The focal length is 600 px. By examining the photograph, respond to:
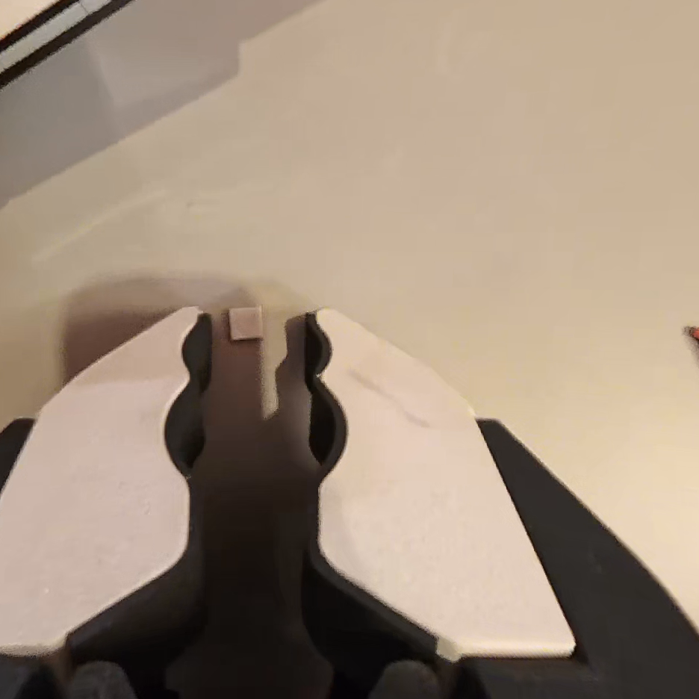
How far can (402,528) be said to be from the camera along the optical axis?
0.256 feet

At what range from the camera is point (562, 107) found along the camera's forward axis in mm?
165

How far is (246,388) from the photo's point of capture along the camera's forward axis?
144mm

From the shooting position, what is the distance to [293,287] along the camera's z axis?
0.149 metres

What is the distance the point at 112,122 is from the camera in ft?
0.485

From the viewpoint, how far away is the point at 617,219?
16.3cm

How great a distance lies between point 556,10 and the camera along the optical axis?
0.553 feet

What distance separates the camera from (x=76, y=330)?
140 millimetres

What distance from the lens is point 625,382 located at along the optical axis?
0.157m
